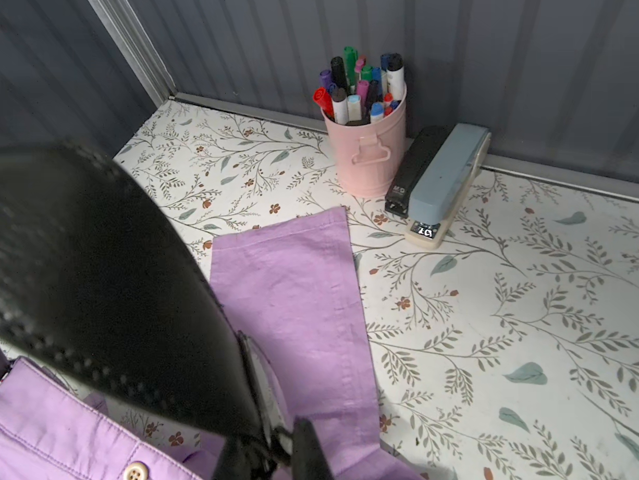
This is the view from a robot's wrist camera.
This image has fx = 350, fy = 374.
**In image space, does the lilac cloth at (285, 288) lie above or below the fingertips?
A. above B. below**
A

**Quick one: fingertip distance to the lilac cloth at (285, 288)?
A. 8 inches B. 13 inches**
B

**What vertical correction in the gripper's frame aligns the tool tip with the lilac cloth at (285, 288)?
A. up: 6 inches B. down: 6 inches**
B

